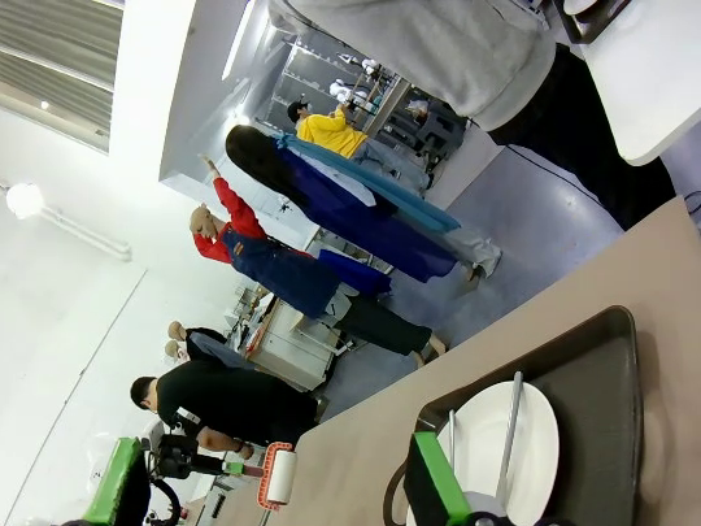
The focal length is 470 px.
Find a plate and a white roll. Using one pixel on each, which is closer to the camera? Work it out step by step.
Plate: at (483, 416), depth ≈ 54.9 cm
White roll: at (283, 466), depth ≈ 87.8 cm
Depths: 54.9 < 87.8
Closer: plate
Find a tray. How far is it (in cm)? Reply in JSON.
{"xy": [584, 369], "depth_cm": 42.0}
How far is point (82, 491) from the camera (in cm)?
416.2
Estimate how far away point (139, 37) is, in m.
3.077
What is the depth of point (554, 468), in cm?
38.4
